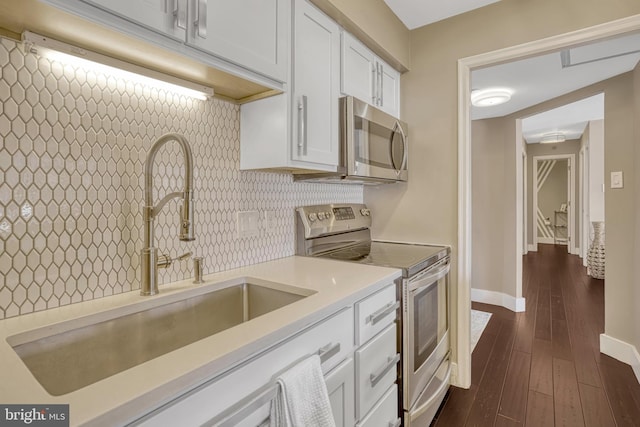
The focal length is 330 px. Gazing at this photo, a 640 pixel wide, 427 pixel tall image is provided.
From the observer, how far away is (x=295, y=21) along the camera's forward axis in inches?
56.9

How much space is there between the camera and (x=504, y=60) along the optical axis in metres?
2.01

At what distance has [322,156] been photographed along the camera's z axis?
161cm

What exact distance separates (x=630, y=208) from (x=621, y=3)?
148 cm

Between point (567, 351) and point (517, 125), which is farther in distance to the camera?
point (517, 125)

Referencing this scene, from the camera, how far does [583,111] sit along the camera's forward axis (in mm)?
4227

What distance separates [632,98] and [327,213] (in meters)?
2.45

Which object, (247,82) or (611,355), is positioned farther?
(611,355)

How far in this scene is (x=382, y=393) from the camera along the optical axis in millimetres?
1409

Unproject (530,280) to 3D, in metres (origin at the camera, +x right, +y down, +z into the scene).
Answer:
(3.08, 0.98, 4.84)

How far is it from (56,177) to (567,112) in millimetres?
5283

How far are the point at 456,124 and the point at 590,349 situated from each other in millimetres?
2130

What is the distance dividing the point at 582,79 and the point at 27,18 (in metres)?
3.65

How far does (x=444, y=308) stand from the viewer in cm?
205

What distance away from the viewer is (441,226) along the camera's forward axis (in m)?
2.22

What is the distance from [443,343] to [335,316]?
1.20 metres

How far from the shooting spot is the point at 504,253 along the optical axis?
369 cm

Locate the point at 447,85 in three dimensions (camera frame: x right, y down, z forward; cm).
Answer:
(84, -84, 219)

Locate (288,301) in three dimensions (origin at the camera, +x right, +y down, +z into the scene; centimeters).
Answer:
(-12, 34, 128)

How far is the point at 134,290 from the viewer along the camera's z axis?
3.94 feet

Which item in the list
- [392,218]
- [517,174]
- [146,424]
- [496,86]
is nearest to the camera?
[146,424]

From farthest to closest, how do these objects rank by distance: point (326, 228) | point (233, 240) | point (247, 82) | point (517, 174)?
point (517, 174) → point (326, 228) → point (233, 240) → point (247, 82)

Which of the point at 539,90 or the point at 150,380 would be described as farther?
the point at 539,90
